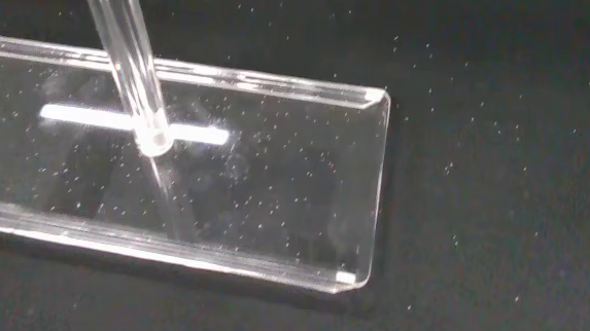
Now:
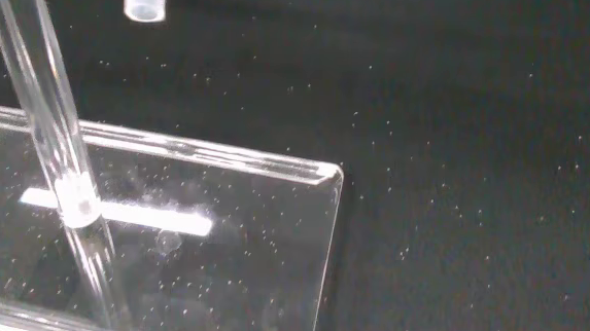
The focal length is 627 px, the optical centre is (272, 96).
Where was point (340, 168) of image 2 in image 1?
[386, 92]
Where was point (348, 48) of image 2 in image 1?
out of view
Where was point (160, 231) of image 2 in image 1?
[228, 157]
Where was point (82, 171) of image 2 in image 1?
[158, 107]
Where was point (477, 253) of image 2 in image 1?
[515, 165]
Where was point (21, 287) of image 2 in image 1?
[112, 210]
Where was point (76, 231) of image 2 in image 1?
[153, 159]
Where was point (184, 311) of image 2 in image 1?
[259, 226]
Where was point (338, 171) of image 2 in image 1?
[384, 95]
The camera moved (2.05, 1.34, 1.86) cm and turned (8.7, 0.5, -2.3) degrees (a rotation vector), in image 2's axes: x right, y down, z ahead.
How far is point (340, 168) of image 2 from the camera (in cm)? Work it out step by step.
Same point in image 1: (386, 92)
Lens distortion: small
With the camera's turn undone = (386, 92) rotated by (-8.7, -0.5, 2.3) degrees = (380, 192)
Parallax in x = 380 - 340 = 40 px
Pixels from centre = 380 - 272 = 108 px
Depth = (focal length × move right - pixels from centre × move ahead) / parallax = (627 × 2.05 - 108 × 1.86) / 40 = (1285.35 - 200.88) / 40 = 1084.47 / 40 = 27.1 cm
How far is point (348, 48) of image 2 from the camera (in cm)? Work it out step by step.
Same point in image 1: out of view, so can't triangulate
Estimated depth ≈ 34.5 cm
